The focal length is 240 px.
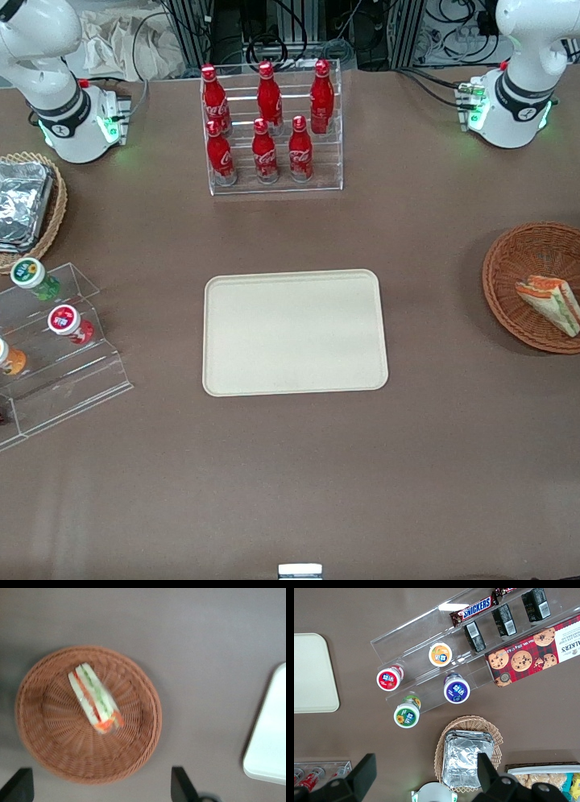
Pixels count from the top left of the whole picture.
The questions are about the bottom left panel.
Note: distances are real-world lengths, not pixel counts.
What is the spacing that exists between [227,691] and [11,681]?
465mm

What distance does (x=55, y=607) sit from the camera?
460 millimetres

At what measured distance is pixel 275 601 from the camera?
0.47 meters

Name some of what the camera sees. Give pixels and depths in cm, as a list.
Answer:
- sandwich (96, 699): 40.9 cm
- basket (45, 744): 50.5 cm

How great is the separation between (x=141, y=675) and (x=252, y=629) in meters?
0.24

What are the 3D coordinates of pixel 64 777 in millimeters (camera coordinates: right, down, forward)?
(-169, 179, 503)

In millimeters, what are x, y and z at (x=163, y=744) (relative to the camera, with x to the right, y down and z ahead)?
(46, 112, 539)

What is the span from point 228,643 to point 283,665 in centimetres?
12.3

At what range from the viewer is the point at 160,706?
459 millimetres

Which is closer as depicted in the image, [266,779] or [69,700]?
[69,700]

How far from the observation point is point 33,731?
48.7 centimetres

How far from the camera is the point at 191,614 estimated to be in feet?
1.54

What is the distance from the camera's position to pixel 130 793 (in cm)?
57.1

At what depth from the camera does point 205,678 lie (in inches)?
19.75

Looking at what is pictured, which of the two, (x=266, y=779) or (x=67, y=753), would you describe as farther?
(x=266, y=779)

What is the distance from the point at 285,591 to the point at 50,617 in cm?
46.0

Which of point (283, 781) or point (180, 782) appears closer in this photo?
point (180, 782)

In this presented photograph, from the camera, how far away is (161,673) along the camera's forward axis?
0.50 metres
